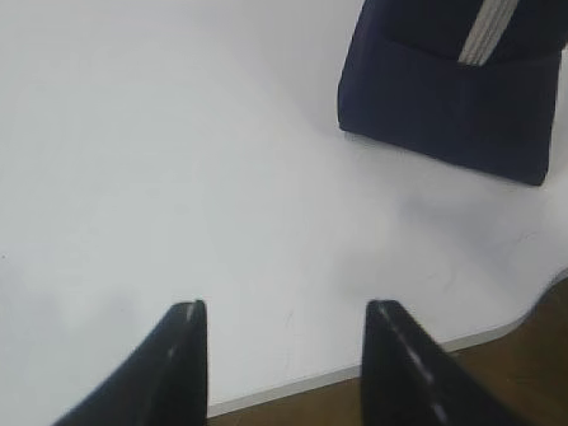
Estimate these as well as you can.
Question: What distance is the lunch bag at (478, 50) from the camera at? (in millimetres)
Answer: Roughly 321 millimetres from the viewpoint.

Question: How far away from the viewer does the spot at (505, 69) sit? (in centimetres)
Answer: It's roughly 33.8 centimetres from the lens.

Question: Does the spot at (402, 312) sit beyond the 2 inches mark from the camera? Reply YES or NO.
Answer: YES

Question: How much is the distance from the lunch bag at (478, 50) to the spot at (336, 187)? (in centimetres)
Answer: My estimate is 12.9 centimetres.

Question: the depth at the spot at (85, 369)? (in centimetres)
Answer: 35.5 centimetres from the camera.

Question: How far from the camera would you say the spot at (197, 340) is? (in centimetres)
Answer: Roughly 10.6 centimetres.

